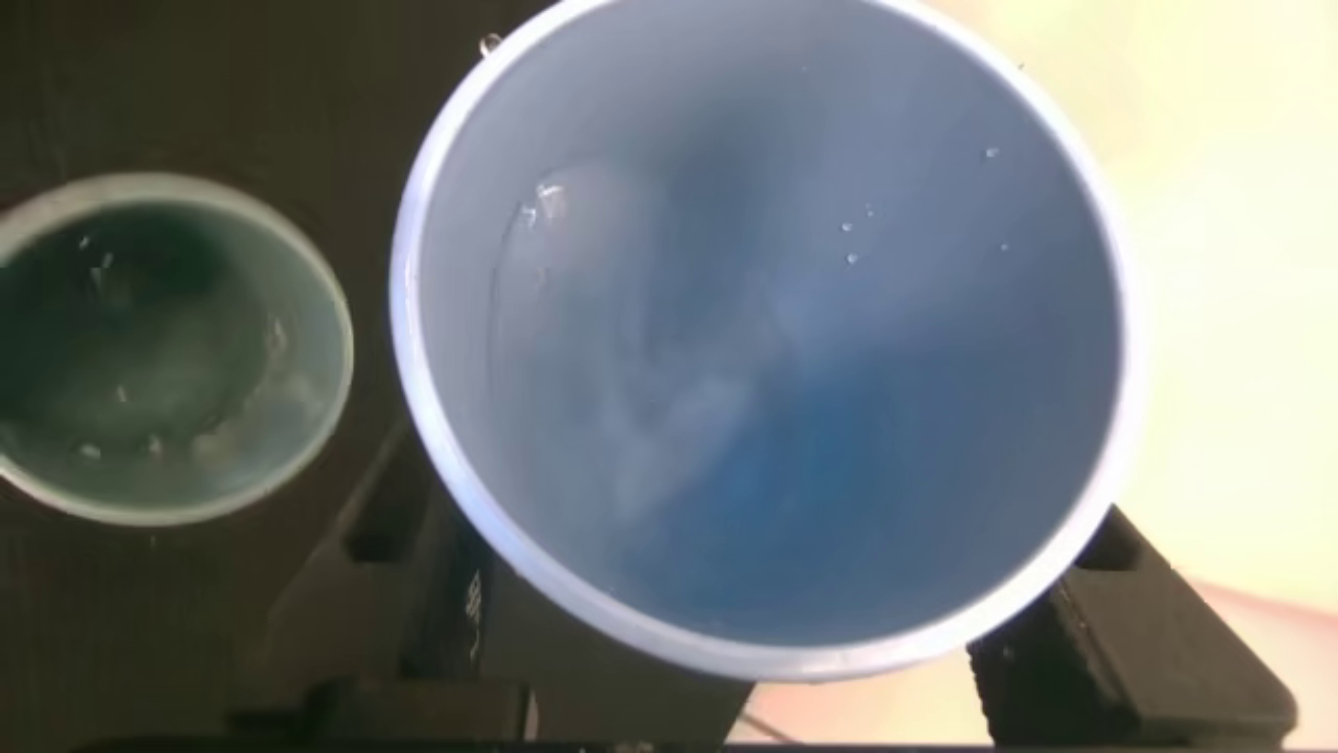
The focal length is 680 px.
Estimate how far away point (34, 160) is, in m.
0.196
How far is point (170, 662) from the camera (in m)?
0.235
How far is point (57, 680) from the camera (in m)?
0.214
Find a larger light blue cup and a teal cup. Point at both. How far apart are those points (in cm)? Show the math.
Larger light blue cup: at (774, 314), depth: about 13.1 cm
Teal cup: at (170, 344), depth: about 21.6 cm
Offset across the image: about 18.0 cm
Depth offset = 21.6 - 13.1 = 8.5 cm
Straight-line distance = sqrt(offset across the image^2 + depth offset^2) = sqrt(18.0^2 + 8.5^2) = 19.9 cm
